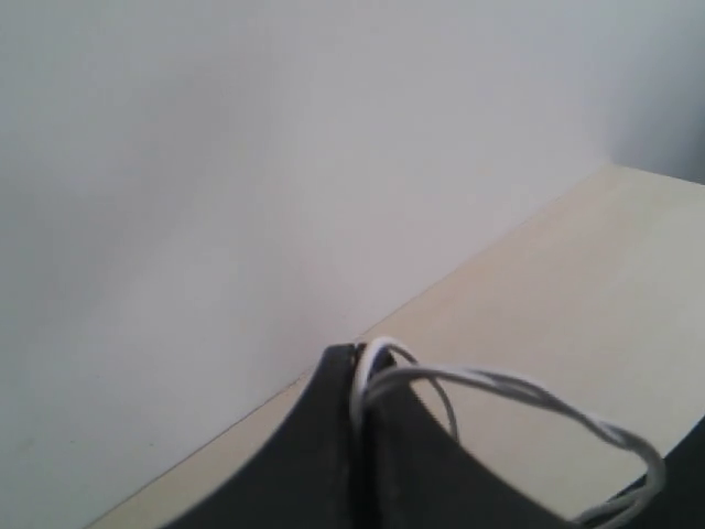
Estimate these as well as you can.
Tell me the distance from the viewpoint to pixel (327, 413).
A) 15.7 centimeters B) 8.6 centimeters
B
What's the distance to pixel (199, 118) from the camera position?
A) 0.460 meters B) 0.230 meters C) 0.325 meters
A
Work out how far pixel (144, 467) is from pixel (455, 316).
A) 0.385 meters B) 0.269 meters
A
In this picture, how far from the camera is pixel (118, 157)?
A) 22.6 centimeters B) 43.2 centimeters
B
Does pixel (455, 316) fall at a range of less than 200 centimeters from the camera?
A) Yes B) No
A
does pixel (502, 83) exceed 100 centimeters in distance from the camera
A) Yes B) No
B
